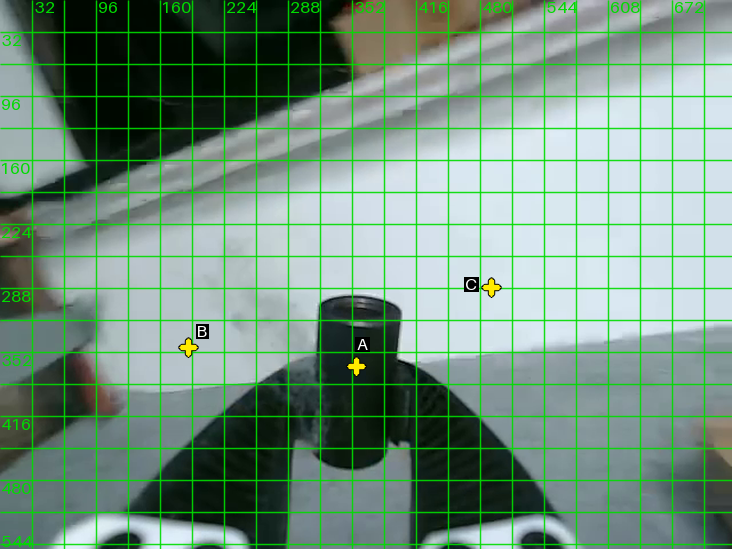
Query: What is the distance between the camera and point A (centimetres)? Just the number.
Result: 11.4
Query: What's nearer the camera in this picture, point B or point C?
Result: point C
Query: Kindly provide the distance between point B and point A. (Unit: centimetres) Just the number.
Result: 59.0
